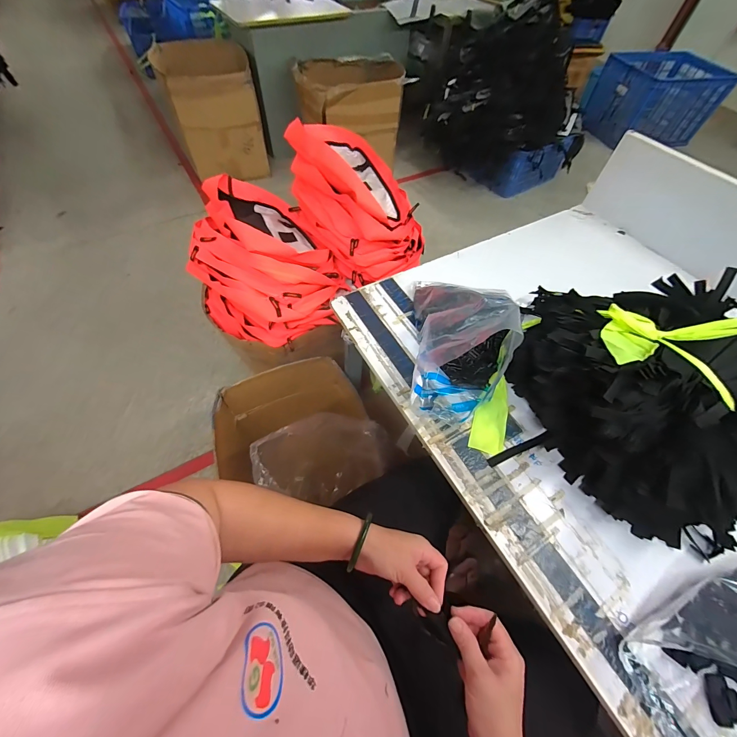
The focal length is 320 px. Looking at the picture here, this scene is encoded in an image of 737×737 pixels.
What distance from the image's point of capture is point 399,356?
68.3cm

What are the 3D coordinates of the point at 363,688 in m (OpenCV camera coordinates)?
(-0.005, 0.292, 0.293)

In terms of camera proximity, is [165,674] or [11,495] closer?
[165,674]

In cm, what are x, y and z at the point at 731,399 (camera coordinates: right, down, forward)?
(50.8, 4.4, 45.0)

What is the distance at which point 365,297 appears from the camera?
29.72 inches

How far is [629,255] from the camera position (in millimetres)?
707

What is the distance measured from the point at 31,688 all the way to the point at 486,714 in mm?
382

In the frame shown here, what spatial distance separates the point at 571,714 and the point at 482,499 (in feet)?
2.128

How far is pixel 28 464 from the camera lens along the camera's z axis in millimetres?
1374

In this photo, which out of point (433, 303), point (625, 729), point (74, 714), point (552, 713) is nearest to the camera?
point (74, 714)

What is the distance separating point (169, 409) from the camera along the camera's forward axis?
1488 millimetres

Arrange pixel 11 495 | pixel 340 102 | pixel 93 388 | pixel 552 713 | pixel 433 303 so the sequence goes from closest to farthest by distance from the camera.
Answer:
1. pixel 433 303
2. pixel 552 713
3. pixel 11 495
4. pixel 93 388
5. pixel 340 102

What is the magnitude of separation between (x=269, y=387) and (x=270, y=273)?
40.6 centimetres

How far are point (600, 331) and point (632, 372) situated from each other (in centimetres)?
7.9

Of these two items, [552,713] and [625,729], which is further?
[552,713]

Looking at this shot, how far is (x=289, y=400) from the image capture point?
3.799ft

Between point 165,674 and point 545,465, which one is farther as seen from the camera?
point 545,465

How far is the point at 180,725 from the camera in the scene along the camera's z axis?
0.150 m

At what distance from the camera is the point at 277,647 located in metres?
0.222

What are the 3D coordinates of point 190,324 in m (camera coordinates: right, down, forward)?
(-1.045, -0.256, 1.887)

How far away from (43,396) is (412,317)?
191.0 cm

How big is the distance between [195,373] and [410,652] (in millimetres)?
1511

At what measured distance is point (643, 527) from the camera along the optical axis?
1.647 feet
